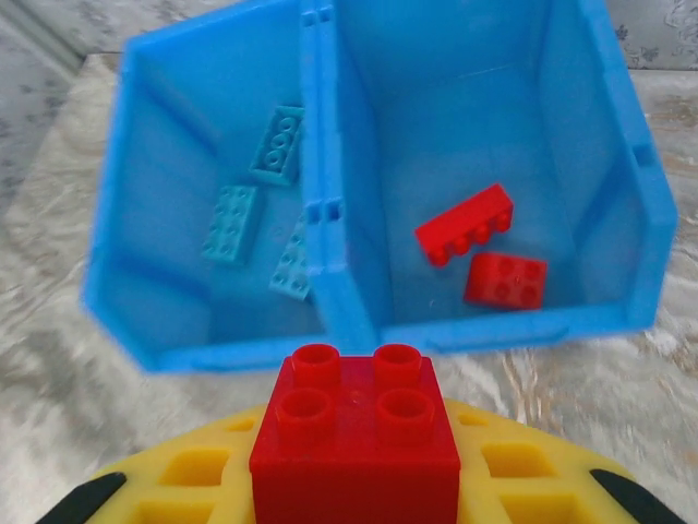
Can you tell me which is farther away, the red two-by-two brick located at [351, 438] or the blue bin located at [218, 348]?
blue bin
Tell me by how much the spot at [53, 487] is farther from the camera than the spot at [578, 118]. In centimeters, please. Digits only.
10
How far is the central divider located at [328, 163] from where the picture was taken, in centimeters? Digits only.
23
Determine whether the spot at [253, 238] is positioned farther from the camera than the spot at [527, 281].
Yes
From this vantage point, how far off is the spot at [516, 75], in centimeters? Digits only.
33
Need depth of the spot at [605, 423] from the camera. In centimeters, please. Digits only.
25
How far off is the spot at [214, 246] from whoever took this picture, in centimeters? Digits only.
34
